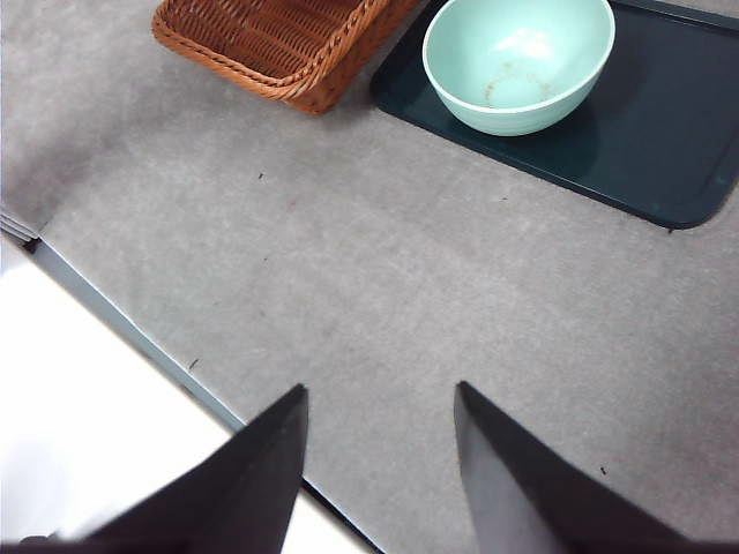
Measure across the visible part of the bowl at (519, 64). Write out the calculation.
Real size: about 11.0 cm
Opposite edges: (424, 68), (603, 68)
Apparent size = 603 - 424 = 179 px
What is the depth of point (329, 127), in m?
0.429
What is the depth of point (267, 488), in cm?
9.1
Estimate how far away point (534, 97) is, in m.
0.381
